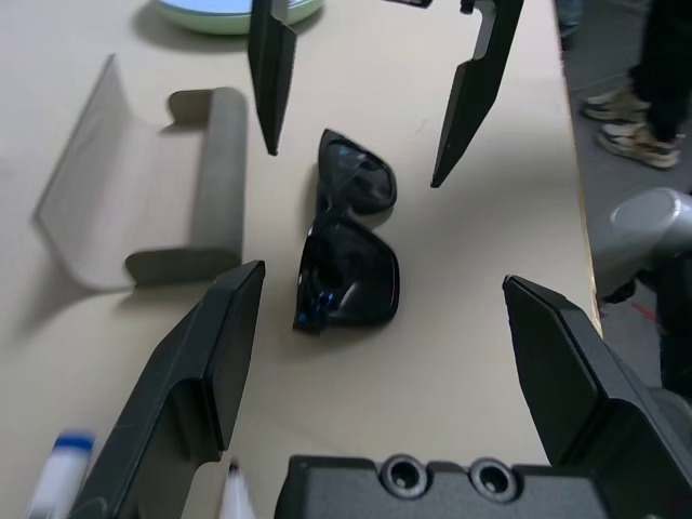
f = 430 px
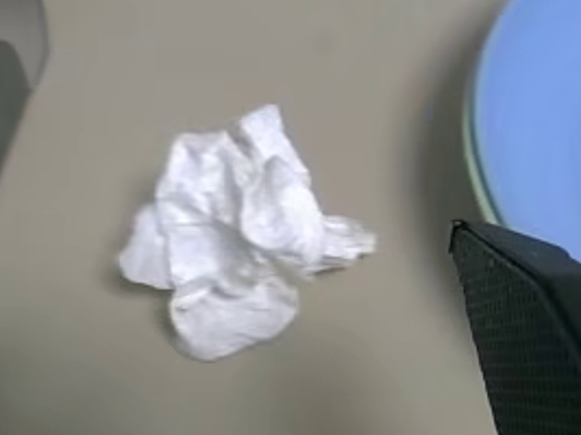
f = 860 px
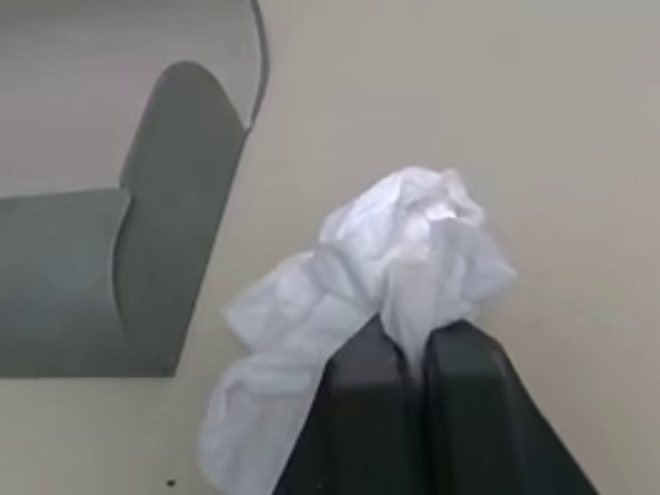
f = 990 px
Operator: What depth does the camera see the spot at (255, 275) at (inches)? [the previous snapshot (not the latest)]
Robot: 7.8 inches
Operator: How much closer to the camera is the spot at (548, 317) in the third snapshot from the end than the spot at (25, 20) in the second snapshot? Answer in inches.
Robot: 6.8 inches
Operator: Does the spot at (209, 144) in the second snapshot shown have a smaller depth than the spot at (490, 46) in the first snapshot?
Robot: No
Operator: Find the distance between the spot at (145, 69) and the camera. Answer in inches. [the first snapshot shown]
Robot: 14.8 inches
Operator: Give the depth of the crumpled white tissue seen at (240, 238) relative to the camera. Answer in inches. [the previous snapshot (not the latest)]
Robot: 7.5 inches
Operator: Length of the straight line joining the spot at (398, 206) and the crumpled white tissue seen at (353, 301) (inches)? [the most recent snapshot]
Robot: 0.5 inches
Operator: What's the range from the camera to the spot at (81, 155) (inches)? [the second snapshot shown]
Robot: 9.4 inches
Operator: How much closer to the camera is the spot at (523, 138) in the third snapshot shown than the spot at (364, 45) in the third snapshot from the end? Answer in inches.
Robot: 9.1 inches
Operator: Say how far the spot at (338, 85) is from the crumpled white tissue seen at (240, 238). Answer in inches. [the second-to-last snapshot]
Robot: 3.2 inches
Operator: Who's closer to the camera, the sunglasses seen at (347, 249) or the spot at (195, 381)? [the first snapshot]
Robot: The spot at (195, 381)
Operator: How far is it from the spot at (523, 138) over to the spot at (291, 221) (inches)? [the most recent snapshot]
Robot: 1.7 inches
